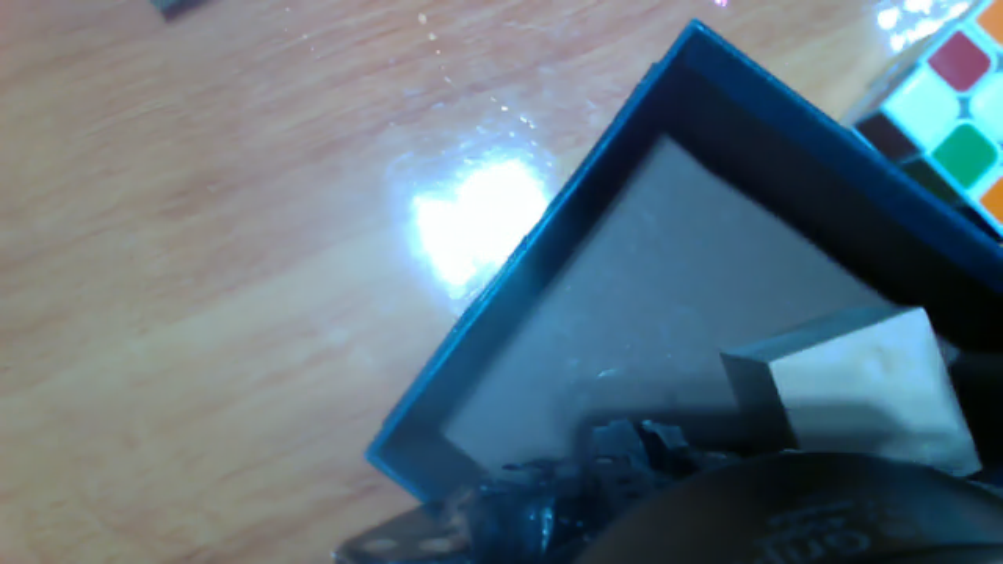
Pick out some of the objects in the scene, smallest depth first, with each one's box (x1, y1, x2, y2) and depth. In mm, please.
white block: [722, 309, 981, 475], 203 mm
Rubik's cube: [851, 0, 1003, 238], 204 mm

